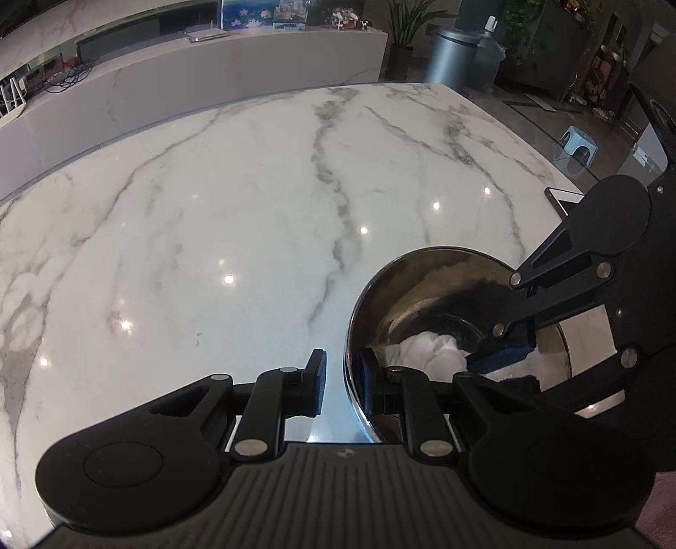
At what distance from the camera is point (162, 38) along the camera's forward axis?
3.065 feet

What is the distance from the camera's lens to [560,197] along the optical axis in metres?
0.36

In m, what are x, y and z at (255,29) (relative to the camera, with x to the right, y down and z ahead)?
(-0.388, -1.103, 1.016)

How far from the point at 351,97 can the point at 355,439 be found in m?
0.46

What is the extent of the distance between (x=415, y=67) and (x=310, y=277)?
1907mm

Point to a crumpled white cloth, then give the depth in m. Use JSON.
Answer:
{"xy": [431, 353], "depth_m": 0.165}

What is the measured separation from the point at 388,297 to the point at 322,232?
10.7cm

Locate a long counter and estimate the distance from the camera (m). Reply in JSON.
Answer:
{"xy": [190, 85], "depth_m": 0.982}

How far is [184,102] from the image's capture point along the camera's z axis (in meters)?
1.03

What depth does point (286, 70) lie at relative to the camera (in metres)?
1.16

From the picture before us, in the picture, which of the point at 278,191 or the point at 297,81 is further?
the point at 297,81

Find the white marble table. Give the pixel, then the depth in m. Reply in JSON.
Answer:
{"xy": [211, 220], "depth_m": 0.253}

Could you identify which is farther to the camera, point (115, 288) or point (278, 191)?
point (278, 191)

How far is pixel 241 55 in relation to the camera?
0.99 meters

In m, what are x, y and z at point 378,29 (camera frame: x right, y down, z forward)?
(0.175, -1.293, 1.232)

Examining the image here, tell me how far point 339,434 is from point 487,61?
7.350ft

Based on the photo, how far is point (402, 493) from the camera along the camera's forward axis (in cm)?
4.4

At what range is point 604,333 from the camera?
0.25m

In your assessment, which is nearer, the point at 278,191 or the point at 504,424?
the point at 504,424

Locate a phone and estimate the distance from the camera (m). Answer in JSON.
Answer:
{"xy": [564, 199], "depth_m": 0.356}

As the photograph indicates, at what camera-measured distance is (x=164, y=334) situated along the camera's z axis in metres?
0.19

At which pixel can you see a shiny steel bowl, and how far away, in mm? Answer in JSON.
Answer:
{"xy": [427, 292], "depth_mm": 198}
